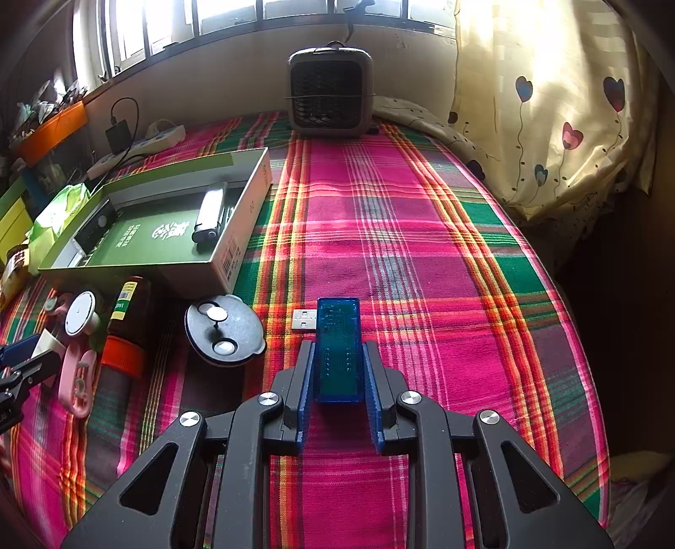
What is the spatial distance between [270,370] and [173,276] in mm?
78

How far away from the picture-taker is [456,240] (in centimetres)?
18.4

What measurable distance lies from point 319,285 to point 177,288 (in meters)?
0.090

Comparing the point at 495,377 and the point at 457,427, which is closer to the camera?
the point at 457,427

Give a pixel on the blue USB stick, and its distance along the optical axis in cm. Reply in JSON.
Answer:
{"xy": [338, 351], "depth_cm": 11.5}

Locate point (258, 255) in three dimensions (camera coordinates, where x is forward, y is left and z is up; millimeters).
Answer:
(174, 54, 19)

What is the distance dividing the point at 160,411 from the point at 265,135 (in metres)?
0.381

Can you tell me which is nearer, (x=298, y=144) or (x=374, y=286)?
(x=374, y=286)

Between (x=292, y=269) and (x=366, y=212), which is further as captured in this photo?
(x=366, y=212)

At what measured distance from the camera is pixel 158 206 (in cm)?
22.2

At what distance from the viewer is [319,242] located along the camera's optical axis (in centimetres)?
18.0

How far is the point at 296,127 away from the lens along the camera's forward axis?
1.035ft

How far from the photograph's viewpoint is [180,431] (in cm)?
5.6

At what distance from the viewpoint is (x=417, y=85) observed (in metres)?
0.390

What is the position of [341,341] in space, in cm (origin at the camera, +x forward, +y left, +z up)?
(11.8, -0.3, -2.7)

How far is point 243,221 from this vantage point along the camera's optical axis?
168mm

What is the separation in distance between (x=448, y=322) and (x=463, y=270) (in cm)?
4.6

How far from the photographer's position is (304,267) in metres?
0.166
